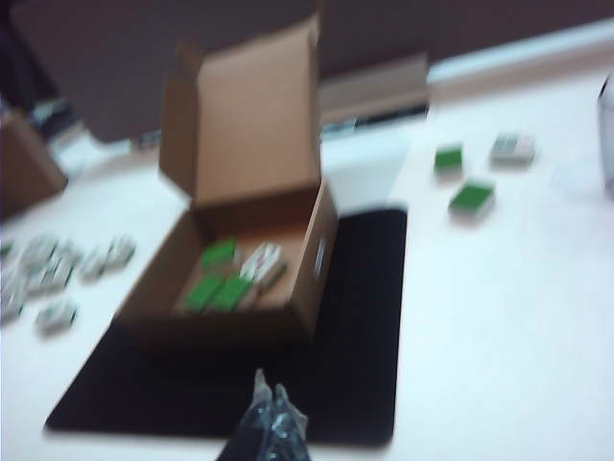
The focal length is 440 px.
Input: How far are the spot at pixel (135,298) and the paper box @ (312,270) from each other?
Output: approx. 7.7 inches
Input: Which object lies further away from the lens, the paper box @ (312,270) or the spot at pixel (486,138)?
Output: the spot at pixel (486,138)
Input: Roughly how far is the spot at pixel (279,113) from the spot at pixel (167,385) in the actual scene?
Output: approx. 13.9 inches
Input: Roughly how much farther back than the spot at pixel (588,266) is the spot at pixel (167,385)?
Output: approx. 2.3 inches
Input: Between the spot at pixel (353,381) and the spot at pixel (588,266), what's the distance?
Output: approx. 8.8 inches
Input: How much further away from here is the spot at pixel (279,113) than the spot at pixel (353,381)?
Output: approx. 8.3 inches
